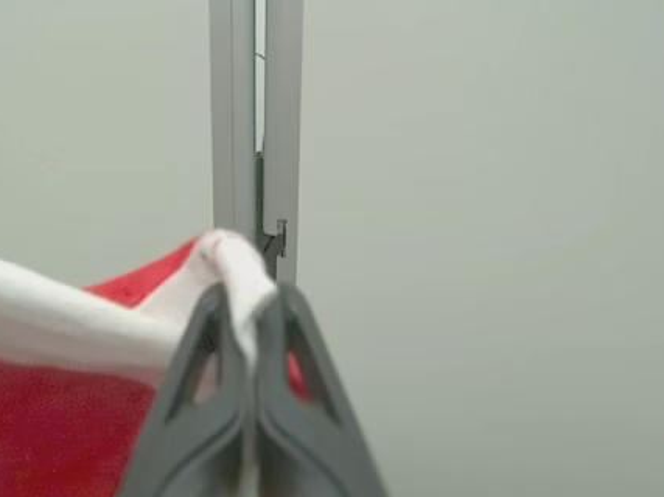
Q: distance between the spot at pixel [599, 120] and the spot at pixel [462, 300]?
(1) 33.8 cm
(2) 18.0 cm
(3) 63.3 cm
(2)
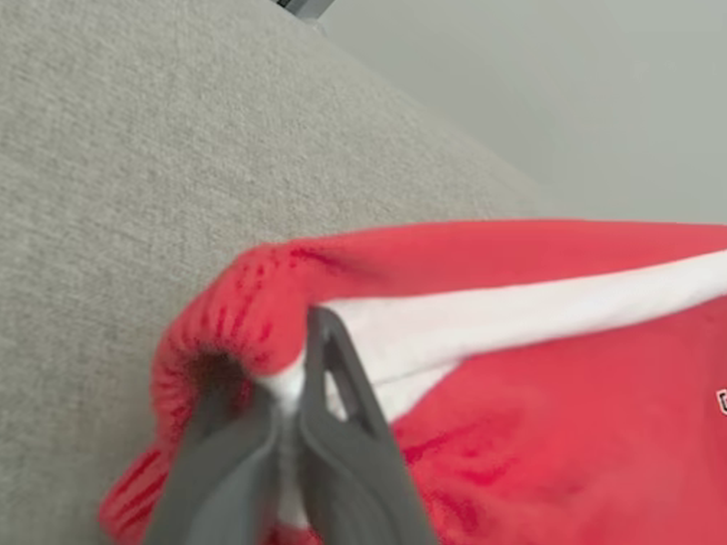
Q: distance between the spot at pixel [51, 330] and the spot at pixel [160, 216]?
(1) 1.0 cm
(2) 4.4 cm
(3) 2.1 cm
(2)
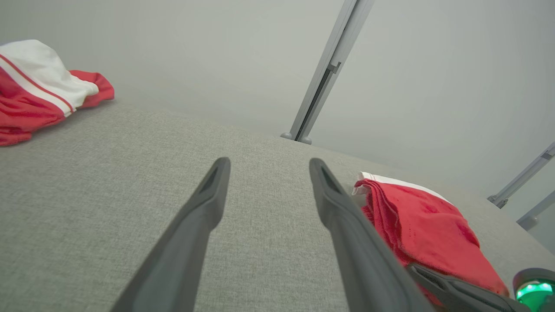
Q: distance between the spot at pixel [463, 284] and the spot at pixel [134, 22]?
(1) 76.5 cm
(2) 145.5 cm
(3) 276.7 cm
(1)
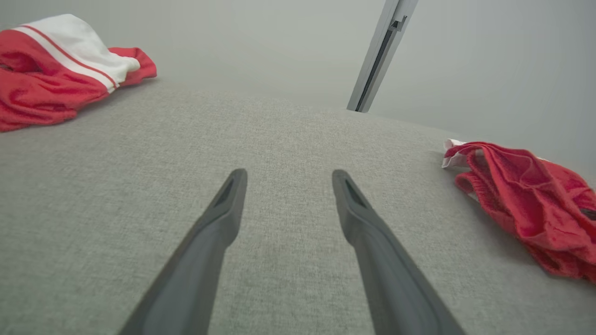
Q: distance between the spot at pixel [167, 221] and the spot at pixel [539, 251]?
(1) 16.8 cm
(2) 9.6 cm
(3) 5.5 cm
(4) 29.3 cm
(4)
